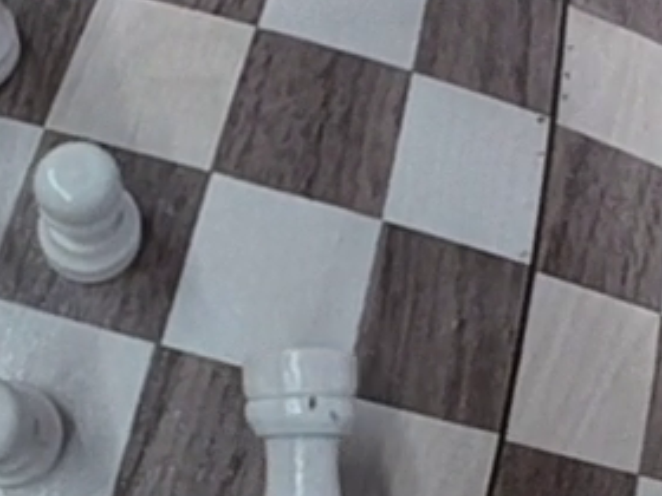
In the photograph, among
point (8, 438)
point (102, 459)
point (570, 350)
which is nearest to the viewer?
point (8, 438)

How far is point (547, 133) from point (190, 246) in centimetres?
7.1

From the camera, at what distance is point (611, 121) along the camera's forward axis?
0.153m

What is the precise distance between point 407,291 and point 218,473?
0.141 feet

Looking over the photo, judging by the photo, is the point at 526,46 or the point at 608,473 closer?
the point at 608,473

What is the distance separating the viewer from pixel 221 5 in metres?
0.144

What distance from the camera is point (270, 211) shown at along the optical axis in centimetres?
13.3

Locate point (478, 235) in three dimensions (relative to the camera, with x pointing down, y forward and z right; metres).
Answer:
(-0.002, 0.139, 0.026)

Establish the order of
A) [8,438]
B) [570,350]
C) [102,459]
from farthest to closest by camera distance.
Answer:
[570,350] → [102,459] → [8,438]

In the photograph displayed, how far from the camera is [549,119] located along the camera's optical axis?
15.0cm

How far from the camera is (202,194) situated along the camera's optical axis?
132 millimetres

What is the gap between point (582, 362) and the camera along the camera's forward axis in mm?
136

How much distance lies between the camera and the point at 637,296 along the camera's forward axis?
0.468ft

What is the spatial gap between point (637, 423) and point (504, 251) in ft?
0.130

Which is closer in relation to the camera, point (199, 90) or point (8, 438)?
point (8, 438)

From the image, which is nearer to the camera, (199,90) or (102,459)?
(102,459)

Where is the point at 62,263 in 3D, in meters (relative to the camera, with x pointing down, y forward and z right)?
(0.002, 0.117, -0.040)

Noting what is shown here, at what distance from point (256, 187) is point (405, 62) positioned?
38 mm

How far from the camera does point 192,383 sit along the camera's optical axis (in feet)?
0.400

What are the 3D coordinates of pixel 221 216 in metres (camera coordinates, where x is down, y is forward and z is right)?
(-0.005, 0.131, -0.018)

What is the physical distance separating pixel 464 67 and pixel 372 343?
0.187 ft

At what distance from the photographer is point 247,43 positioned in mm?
142
